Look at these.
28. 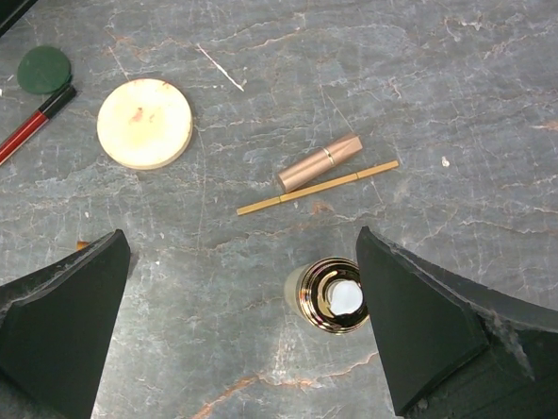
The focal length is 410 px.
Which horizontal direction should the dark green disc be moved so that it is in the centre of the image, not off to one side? right
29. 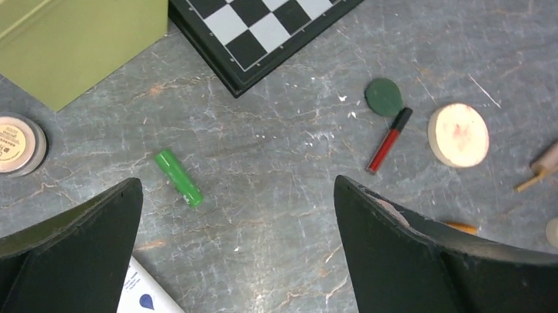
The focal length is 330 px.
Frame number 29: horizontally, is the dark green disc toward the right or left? right
